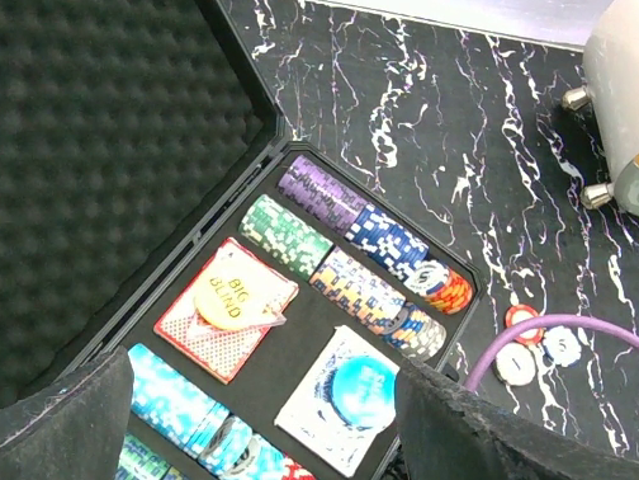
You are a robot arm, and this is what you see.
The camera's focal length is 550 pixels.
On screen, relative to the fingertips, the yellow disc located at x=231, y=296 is higher.
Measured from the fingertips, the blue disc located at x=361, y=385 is 0.244 m away.
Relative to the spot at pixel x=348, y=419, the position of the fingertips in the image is higher.
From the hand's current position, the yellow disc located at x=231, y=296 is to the left.
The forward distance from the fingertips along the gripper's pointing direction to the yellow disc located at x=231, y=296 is 0.164 m.
